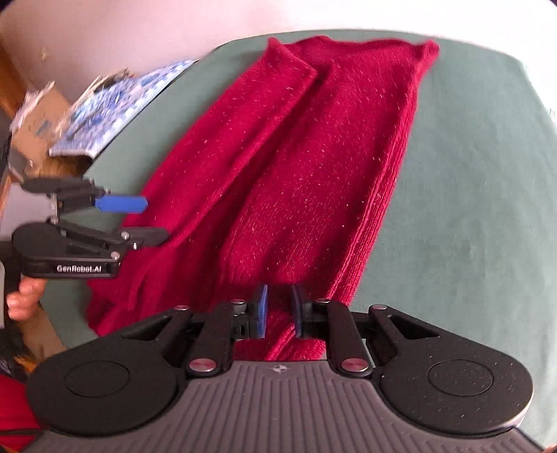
Estimate the camera's range to the blue-patterned cloth near <115, 108>. Give it in inches.
22.3 inches
Depth to pixel <366, 268>, please. Give it in inches.
7.2 inches
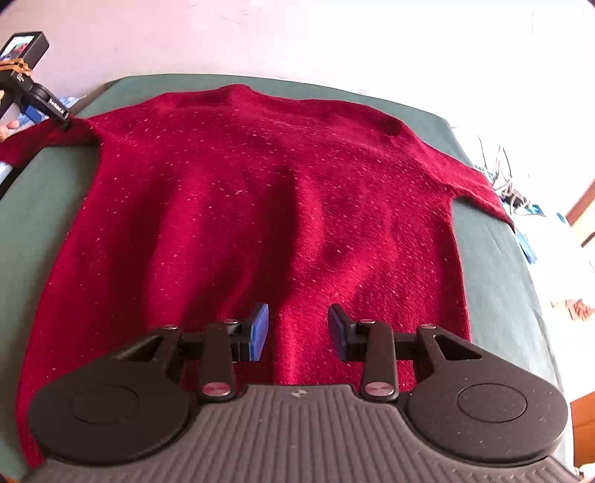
Estimate the camera's range to the red sweater near <260, 208>. Give it in inches.
9.3 inches
Depth to pixel <449, 280>, please. Give it in inches.
9.0 inches
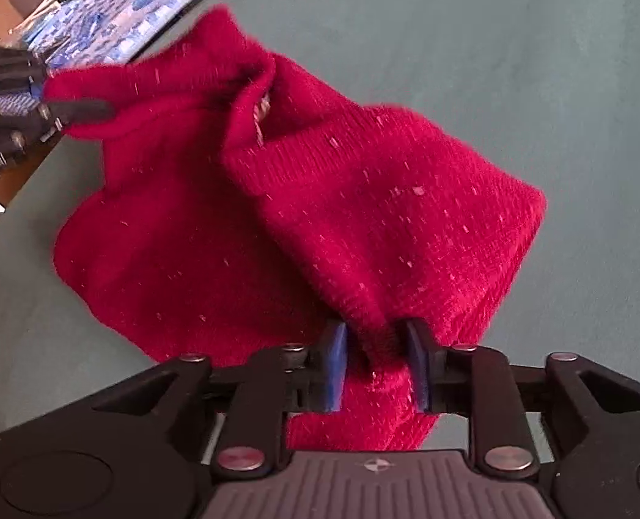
Estimate the camera's range to pixel <22, 408>. Give it in inches.
11.7 inches
Depth to pixel <134, 123>, please. Give it in inches.
10.1 inches
